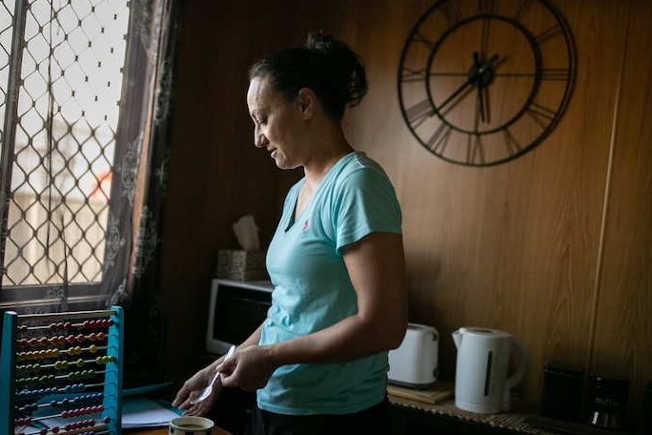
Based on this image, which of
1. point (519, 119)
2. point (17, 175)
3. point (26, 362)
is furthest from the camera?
point (519, 119)

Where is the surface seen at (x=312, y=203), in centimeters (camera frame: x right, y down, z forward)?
(-3, -3, 136)

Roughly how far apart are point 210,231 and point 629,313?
167cm

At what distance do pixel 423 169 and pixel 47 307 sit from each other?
155 centimetres

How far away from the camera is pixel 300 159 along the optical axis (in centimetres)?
147

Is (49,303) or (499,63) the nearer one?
(49,303)

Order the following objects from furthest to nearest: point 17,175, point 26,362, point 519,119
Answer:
point 519,119
point 17,175
point 26,362

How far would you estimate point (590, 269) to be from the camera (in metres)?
2.54

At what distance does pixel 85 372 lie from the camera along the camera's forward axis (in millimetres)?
1376

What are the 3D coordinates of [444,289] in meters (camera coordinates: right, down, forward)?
(0.48, 0.29, 2.83)

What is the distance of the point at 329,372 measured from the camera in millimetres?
1340

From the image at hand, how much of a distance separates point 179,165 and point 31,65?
0.76 m

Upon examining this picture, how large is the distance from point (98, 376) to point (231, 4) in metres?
1.60

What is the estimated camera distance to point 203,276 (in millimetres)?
2939

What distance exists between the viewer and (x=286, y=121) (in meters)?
1.43

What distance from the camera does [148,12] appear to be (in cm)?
252

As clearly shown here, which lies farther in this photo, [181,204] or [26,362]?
[181,204]

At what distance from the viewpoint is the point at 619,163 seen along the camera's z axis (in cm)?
250

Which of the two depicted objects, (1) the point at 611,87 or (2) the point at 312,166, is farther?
(1) the point at 611,87

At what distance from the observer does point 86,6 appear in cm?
232

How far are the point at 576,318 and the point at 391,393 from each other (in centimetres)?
74

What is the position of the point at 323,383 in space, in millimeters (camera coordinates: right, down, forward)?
(-4, 320, 1338)

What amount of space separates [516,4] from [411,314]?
4.32ft
